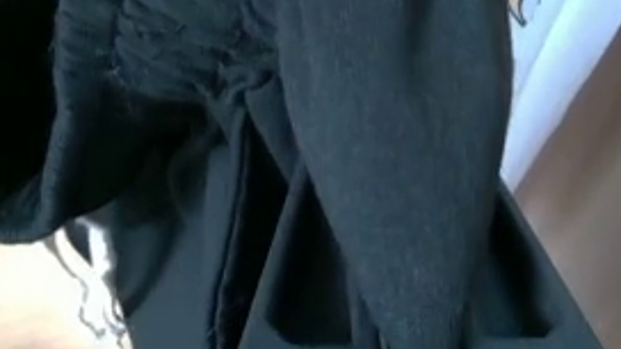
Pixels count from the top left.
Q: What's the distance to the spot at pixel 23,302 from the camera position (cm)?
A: 127.1 cm.
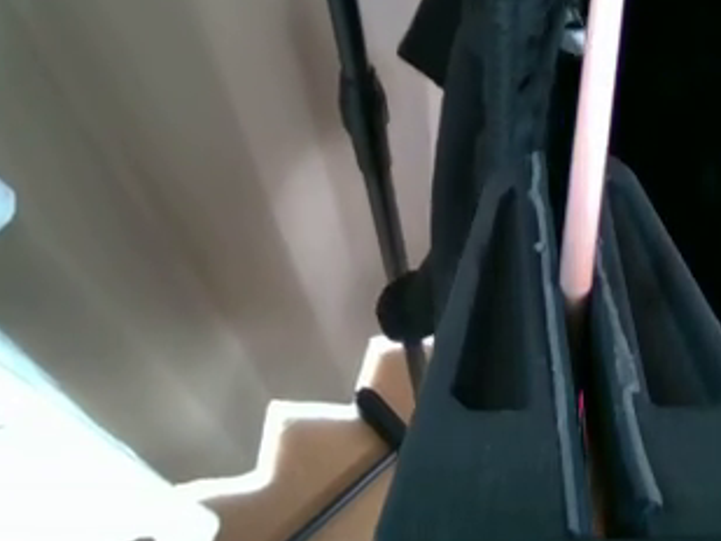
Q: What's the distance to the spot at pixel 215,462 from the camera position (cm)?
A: 113.0 cm.
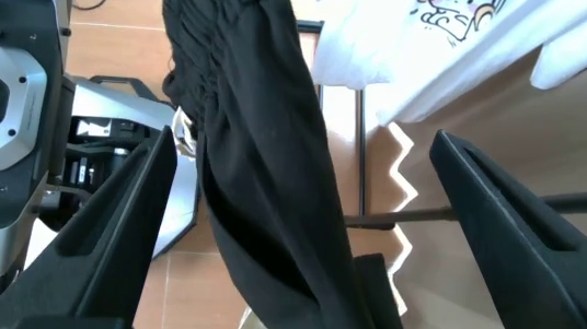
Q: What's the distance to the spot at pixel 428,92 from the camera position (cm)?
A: 78.2 cm.
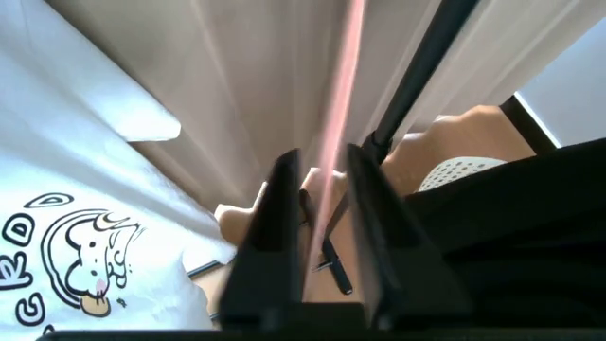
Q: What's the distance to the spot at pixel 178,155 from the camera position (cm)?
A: 55.7 cm.
